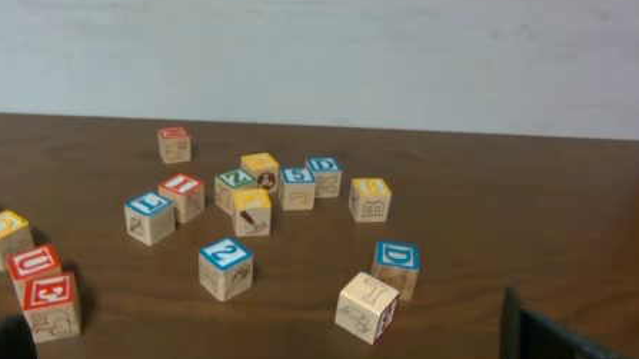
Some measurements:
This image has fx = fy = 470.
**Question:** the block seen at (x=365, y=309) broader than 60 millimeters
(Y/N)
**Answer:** N

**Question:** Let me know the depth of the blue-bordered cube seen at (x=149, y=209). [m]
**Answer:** 0.382 meters

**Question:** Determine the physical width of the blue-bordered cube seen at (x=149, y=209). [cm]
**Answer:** 4.4 centimeters

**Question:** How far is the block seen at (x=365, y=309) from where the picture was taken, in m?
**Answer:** 0.303 meters

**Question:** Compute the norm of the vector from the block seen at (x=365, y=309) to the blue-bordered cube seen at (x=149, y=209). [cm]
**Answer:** 18.9 centimeters

